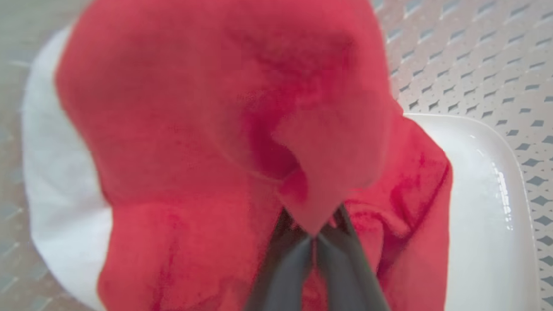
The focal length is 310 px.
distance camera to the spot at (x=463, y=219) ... 18.4 centimetres
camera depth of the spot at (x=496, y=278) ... 17.8 centimetres
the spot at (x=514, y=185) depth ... 17.0 centimetres
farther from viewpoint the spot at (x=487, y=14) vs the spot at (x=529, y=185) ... the spot at (x=529, y=185)
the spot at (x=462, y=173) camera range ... 18.3 centimetres
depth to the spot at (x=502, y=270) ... 17.8 centimetres
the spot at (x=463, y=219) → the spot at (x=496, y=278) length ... 4.5 centimetres
